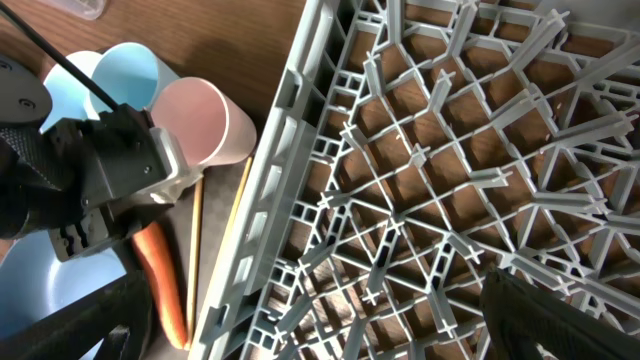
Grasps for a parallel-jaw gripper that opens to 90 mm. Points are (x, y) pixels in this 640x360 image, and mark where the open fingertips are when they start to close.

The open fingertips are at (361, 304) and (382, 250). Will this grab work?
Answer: Yes

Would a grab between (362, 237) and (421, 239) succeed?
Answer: No

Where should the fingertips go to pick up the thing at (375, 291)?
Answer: [[367, 254], [386, 302]]

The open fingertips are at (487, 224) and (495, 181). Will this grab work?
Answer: No

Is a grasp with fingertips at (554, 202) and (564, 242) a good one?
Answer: No

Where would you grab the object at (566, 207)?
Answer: [[556, 224], [559, 179]]

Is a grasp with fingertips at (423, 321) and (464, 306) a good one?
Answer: Yes

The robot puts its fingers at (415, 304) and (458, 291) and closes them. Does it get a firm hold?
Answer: Yes

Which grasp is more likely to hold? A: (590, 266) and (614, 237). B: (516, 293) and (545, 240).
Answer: B

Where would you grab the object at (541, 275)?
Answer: [[526, 289], [546, 250]]

